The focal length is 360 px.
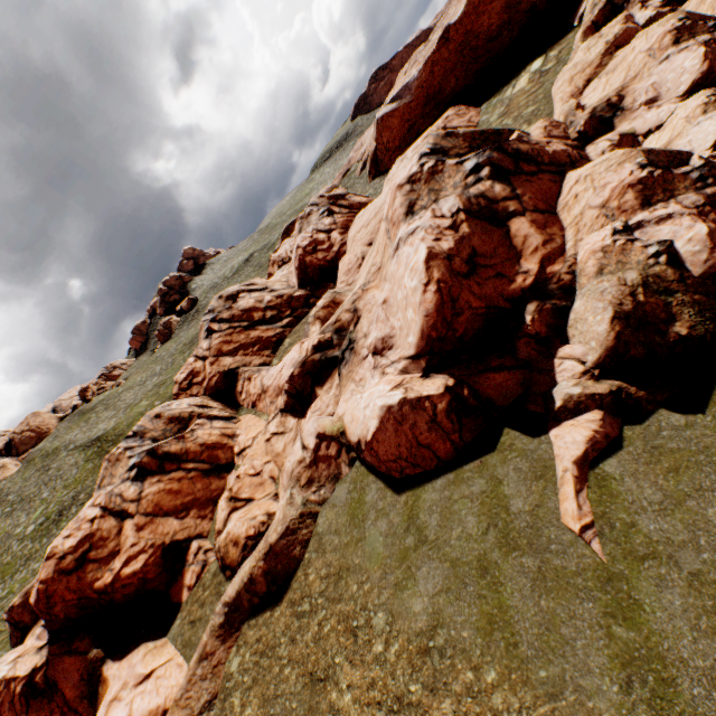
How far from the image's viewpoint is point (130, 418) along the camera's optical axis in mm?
49344

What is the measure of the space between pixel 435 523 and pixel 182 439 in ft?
66.8

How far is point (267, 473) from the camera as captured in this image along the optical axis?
21312mm

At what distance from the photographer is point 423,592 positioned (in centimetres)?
1145

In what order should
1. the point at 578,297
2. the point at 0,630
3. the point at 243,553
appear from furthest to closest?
the point at 0,630 > the point at 243,553 > the point at 578,297

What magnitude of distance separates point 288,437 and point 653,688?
61.0 ft

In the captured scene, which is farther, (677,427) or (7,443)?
(7,443)

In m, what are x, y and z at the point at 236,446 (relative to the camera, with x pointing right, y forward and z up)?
(-8.92, 26.30, -6.53)

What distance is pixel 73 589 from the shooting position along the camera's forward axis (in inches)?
781

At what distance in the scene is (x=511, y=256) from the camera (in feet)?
48.3

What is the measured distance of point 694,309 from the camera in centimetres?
1006

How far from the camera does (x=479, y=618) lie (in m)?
9.99

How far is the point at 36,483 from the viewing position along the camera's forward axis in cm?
5234

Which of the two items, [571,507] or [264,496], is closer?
[571,507]

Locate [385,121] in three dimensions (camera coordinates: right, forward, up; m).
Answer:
(3.39, 44.25, 29.25)

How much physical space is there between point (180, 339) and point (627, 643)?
72456 mm

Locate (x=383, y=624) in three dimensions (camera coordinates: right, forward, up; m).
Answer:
(0.82, 11.70, -8.72)

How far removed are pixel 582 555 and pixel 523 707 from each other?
373 centimetres

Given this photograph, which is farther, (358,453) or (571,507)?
(358,453)

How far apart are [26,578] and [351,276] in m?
43.9

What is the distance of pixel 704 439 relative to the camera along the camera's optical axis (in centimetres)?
907

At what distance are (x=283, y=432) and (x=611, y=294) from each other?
61.3 feet

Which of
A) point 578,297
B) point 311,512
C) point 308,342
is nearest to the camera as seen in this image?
point 578,297
